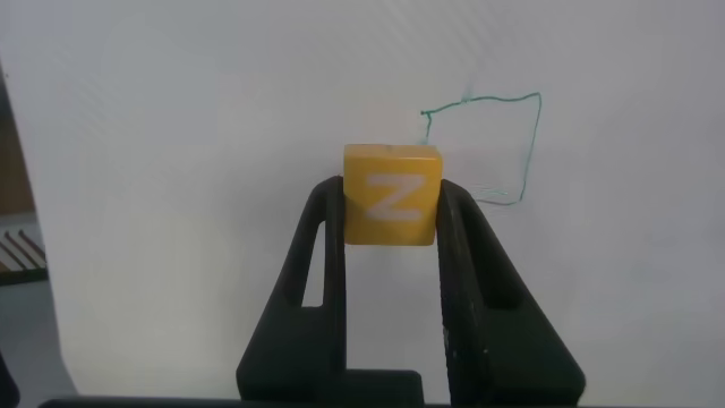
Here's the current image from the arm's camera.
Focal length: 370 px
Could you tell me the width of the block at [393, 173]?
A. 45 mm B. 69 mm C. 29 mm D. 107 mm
C
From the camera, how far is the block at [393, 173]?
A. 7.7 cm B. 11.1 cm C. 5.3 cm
B
